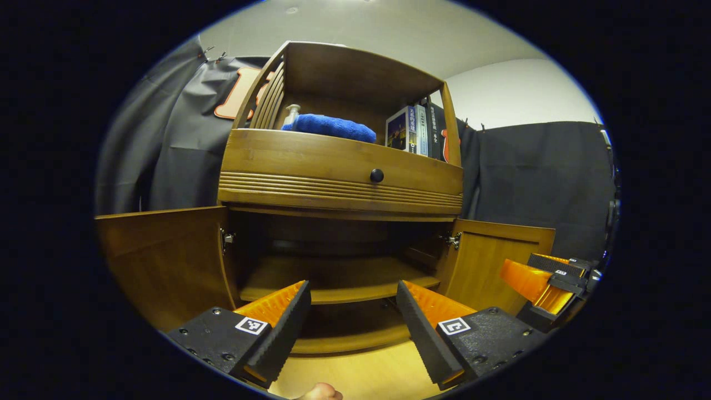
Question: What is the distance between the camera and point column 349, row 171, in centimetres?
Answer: 30.6 centimetres

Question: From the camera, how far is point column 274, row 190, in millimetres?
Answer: 264 millimetres

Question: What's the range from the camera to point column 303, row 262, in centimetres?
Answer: 53.9 centimetres

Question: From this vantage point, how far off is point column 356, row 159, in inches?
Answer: 12.2 inches

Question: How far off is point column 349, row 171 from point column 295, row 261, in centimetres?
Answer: 41.1 centimetres

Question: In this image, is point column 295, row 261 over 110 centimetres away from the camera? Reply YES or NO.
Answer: NO

